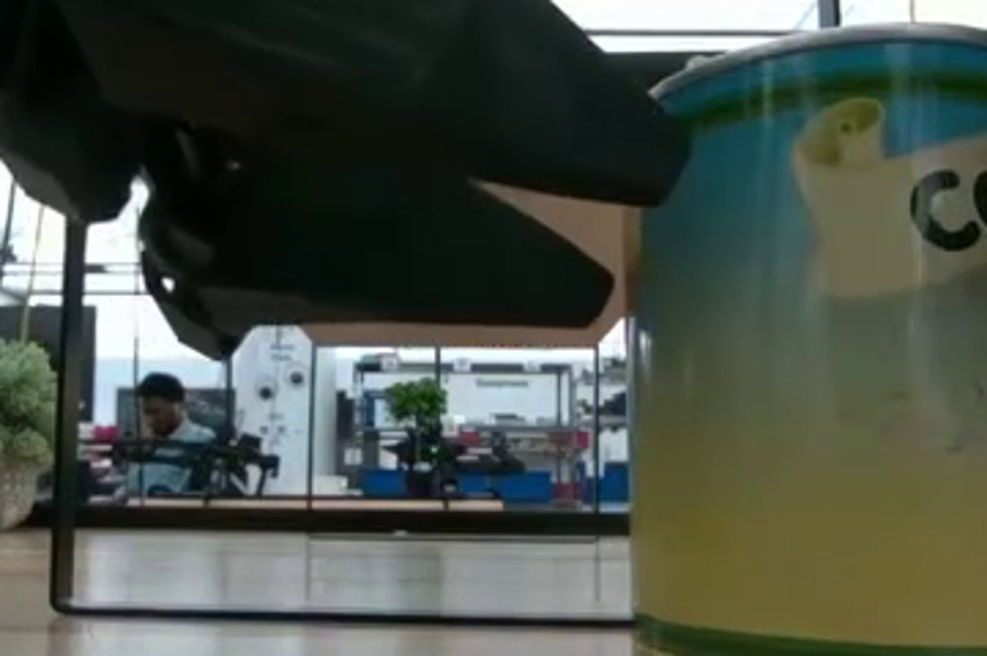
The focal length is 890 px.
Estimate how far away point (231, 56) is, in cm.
10.6
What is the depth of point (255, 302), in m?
0.180
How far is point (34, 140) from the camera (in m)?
0.153
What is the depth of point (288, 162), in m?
0.182
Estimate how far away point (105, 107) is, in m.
0.171
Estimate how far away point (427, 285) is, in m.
0.168
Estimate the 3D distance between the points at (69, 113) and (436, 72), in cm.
8.0
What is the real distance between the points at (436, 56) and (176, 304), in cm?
10.4
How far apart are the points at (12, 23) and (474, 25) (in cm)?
6.9
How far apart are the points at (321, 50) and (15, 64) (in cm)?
5.6
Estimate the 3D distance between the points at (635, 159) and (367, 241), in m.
0.064
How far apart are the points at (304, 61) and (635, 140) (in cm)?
4.6
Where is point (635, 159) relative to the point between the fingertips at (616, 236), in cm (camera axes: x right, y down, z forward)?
-0.4, -0.6, -2.5
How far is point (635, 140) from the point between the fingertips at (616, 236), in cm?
2.6
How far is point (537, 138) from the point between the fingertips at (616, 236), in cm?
3.5
